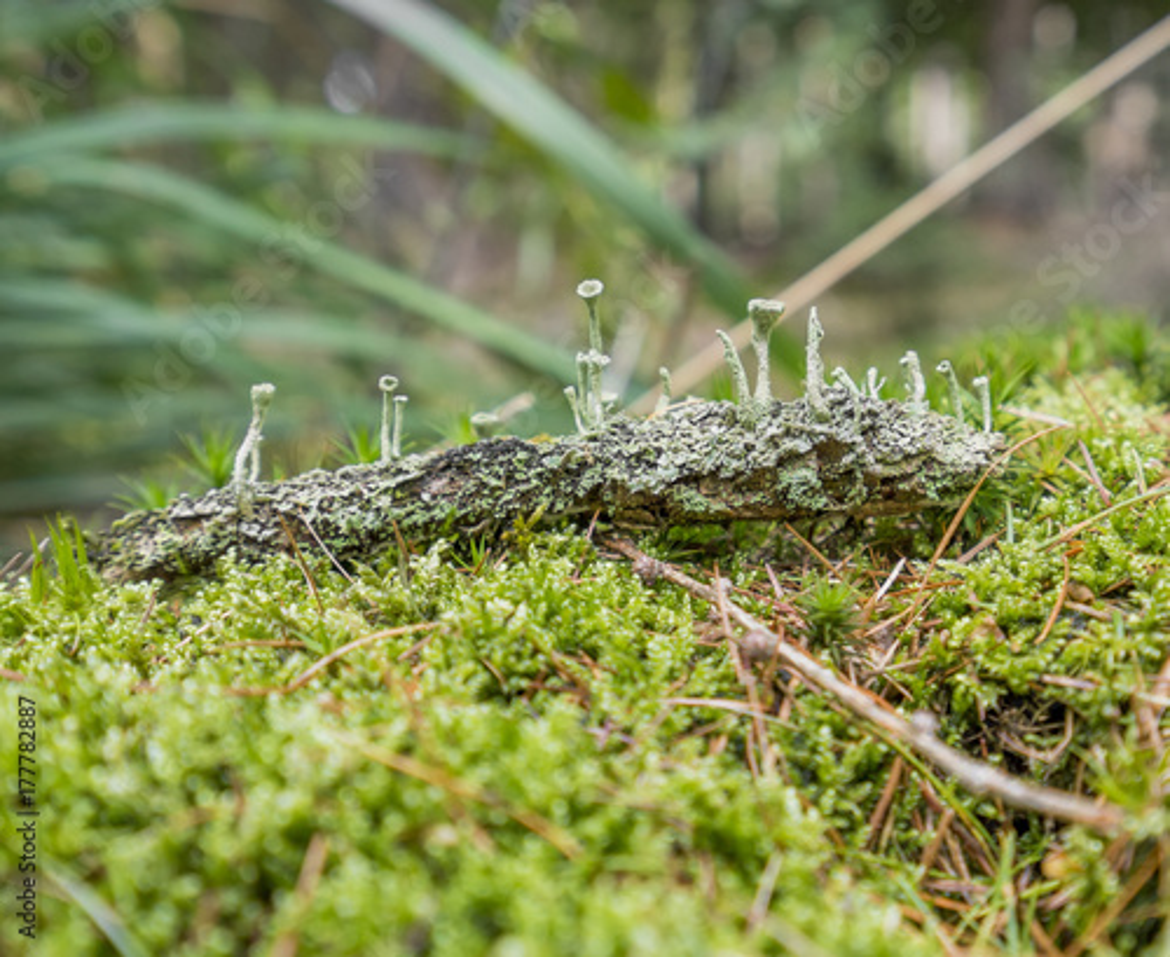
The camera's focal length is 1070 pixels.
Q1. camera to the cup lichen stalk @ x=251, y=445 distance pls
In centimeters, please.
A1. 18.3

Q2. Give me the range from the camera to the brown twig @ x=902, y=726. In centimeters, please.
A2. 14.2

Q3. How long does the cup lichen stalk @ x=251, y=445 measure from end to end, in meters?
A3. 0.022

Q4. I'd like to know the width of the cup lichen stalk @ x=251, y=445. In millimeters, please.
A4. 3

